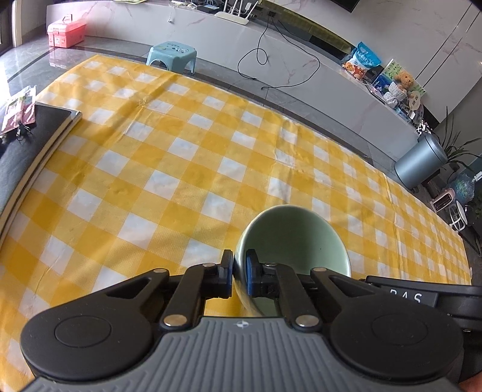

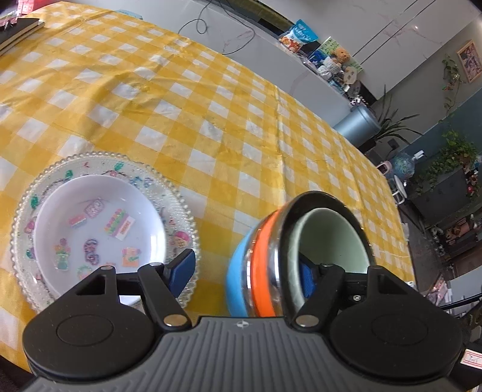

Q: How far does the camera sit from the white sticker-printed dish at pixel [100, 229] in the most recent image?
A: about 13.8 cm
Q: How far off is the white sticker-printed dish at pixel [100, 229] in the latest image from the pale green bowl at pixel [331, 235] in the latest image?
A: about 17.7 cm
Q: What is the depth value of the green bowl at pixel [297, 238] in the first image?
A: about 18.4 cm
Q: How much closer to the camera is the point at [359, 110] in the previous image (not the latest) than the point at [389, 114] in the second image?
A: 42.4 cm
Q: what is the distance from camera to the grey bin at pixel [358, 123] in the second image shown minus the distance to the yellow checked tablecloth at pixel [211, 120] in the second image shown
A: about 109.1 cm
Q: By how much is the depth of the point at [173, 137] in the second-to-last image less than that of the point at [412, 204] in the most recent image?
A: 215.7 cm
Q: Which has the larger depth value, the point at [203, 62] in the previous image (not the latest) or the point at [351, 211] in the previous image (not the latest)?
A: the point at [203, 62] in the previous image (not the latest)
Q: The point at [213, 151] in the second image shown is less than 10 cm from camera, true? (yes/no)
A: no
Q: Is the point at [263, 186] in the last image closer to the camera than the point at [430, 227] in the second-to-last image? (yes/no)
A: yes
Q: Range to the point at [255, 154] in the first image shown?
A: about 28.5 cm
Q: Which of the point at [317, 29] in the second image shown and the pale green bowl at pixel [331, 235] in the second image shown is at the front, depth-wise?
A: the pale green bowl at pixel [331, 235] in the second image shown
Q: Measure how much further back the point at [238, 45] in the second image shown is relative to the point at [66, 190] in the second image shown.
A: about 106.3 cm
